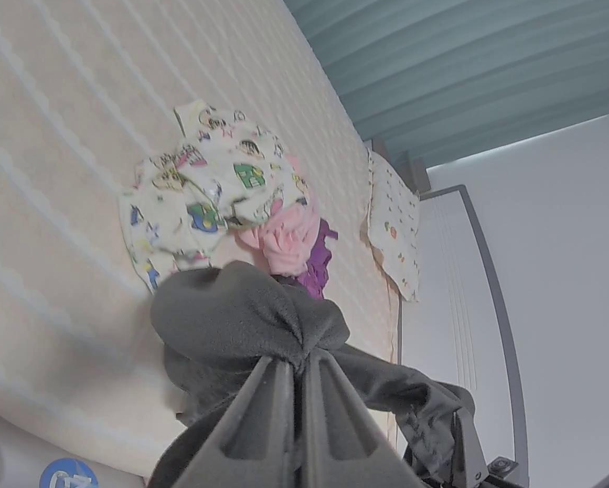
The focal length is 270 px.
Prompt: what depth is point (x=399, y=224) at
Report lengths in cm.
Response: About 115.0cm

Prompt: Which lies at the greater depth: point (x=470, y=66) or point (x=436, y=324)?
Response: Point (x=470, y=66)

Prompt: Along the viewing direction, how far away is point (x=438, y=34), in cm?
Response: About 112.0cm

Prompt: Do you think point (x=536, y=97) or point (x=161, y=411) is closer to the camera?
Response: Point (x=161, y=411)

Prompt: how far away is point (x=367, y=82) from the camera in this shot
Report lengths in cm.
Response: About 142.1cm

